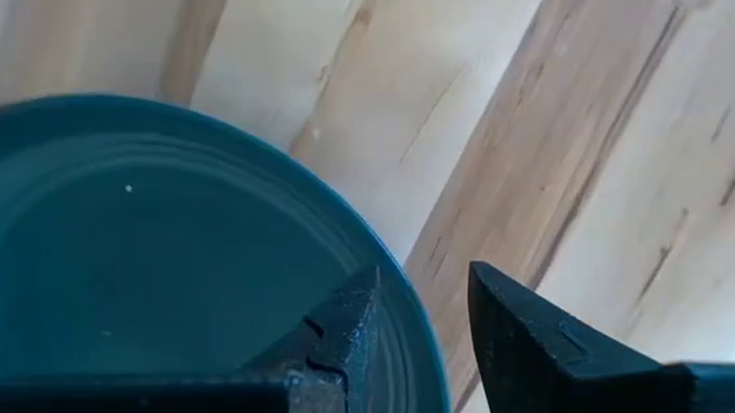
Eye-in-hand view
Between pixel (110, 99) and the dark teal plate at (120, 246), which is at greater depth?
Comparing how far pixel (110, 99) and the dark teal plate at (120, 246) are from the camera, the farther is the dark teal plate at (120, 246).
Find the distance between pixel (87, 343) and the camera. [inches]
Seen from the camera, pixel (87, 343) lies at a depth of 6.8 inches.
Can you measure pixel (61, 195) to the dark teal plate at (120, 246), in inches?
A straight line from pixel (61, 195) to the dark teal plate at (120, 246) would be 1.0 inches long.
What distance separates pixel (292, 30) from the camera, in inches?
The picture puts pixel (292, 30) at a depth of 5.6 inches.
